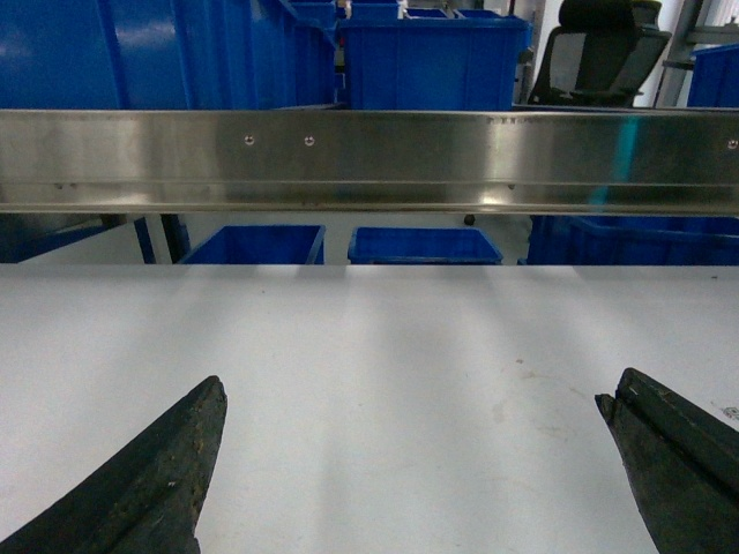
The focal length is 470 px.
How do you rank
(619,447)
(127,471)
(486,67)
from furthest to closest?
(486,67) → (619,447) → (127,471)

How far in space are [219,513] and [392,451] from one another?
0.114 m

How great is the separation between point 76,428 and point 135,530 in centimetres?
33.2

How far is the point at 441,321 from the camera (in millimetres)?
458

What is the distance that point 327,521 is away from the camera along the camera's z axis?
0.900 ft

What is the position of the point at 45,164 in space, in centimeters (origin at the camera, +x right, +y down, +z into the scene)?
(-32.4, -12.1, 44.7)

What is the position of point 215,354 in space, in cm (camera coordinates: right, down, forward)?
(-14.6, 5.8, 41.0)

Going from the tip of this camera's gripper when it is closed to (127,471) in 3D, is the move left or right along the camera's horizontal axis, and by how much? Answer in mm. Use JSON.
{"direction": "left", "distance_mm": 47}

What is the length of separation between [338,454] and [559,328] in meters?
0.251

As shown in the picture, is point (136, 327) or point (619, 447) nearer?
point (619, 447)

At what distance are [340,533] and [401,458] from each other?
65 millimetres

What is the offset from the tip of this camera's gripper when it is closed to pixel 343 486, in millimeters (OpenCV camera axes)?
(-32, 103, 195)

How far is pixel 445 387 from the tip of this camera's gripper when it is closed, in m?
0.285

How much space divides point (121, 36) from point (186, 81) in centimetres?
6.5

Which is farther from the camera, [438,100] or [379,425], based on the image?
[438,100]

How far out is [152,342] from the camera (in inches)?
16.72

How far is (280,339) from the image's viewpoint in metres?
0.429

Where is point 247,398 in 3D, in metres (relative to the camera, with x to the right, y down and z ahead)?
(-0.104, 0.086, 0.364)

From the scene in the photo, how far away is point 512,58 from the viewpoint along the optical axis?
0.865 meters

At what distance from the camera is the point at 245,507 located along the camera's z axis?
0.281 meters

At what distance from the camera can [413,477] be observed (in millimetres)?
302

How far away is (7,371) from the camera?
39.1cm

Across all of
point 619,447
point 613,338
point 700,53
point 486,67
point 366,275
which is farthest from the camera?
point 700,53

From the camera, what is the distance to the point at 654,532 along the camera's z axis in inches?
3.26

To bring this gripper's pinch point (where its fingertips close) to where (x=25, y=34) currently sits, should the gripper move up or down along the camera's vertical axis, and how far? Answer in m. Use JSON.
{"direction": "up", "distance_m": 0.252}

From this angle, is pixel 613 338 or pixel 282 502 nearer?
pixel 282 502

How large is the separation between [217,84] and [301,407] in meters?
0.314
